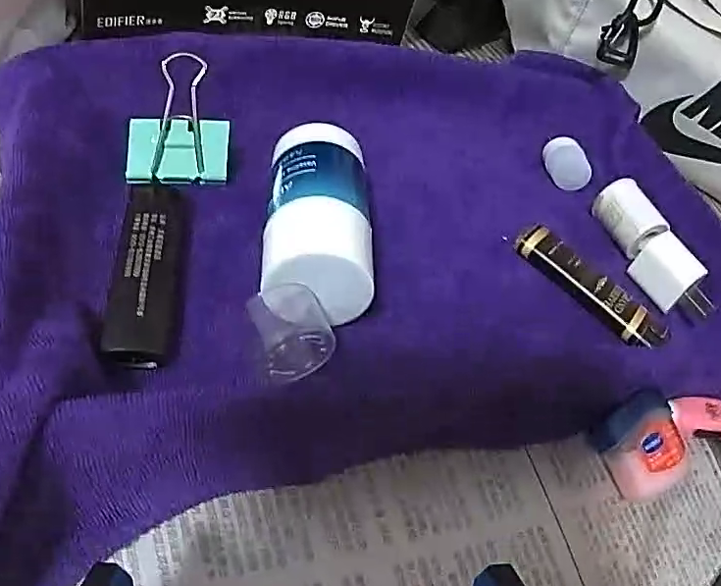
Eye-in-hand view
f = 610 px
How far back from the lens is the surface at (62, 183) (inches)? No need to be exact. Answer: 8 inches
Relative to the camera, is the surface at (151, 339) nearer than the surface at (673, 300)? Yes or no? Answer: yes
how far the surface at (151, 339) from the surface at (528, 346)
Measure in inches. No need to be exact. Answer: 5 inches
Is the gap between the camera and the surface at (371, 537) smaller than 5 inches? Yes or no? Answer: no
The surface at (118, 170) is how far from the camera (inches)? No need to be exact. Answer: 9 inches
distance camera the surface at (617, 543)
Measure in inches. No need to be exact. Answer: 7 inches
